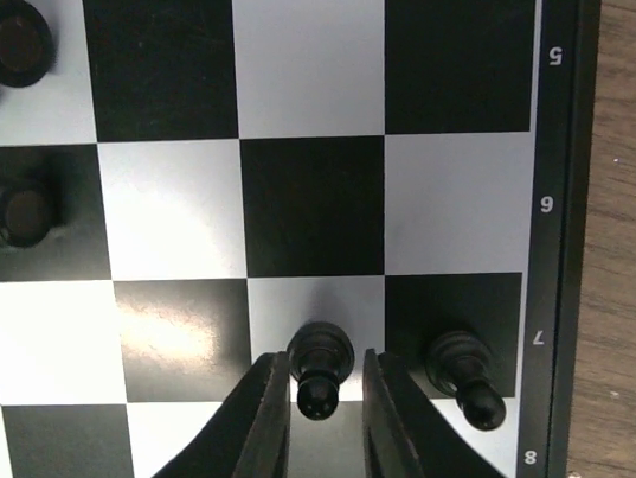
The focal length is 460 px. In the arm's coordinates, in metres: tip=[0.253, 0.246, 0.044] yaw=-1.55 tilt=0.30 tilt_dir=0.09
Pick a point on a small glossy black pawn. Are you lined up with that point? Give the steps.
Small glossy black pawn: at (320, 346)
Going straight down, the gripper lands at: (325, 380)
Error right in the picture ≈ -0.002 m
Error up in the picture ≈ 0.005 m
Picture right, in the arm's axes = (cos(yaw), sin(yaw)) = (cos(-1.55), sin(-1.55)) = (0.021, -1.000)
Picture up, in the arm's axes = (-sin(yaw), cos(yaw)) = (1.000, 0.021)
Move = error right * picture right + error up * picture up = -0.002 * (0.021, -1.000) + 0.005 * (1.000, 0.021) = (0.005, 0.002) m
Target = tip + move = (0.253, 0.246) + (0.005, 0.002) = (0.258, 0.248) m
Length of the move = sqrt(0.005^2 + 0.002^2) = 0.005 m
Lined up (within 0.02 m)? 0.005 < 0.02, so yes
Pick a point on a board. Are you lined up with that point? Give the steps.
Board: at (308, 83)
Going straight down, the gripper lands at: (325, 380)
Error right in the picture ≈ -0.004 m
Error up in the picture ≈ 0.061 m
Picture right, in the arm's axes = (cos(yaw), sin(yaw)) = (cos(-1.55), sin(-1.55)) = (0.021, -1.000)
Picture up, in the arm's axes = (-sin(yaw), cos(yaw)) = (1.000, 0.021)
Move = error right * picture right + error up * picture up = -0.004 * (0.021, -1.000) + 0.061 * (1.000, 0.021) = (0.061, 0.005) m
Target = tip + move = (0.253, 0.246) + (0.061, 0.005) = (0.314, 0.251) m
Length of the move = sqrt(0.061^2 + 0.005^2) = 0.061 m
Lined up (within 0.02 m)? 0.061 >= 0.02, so no
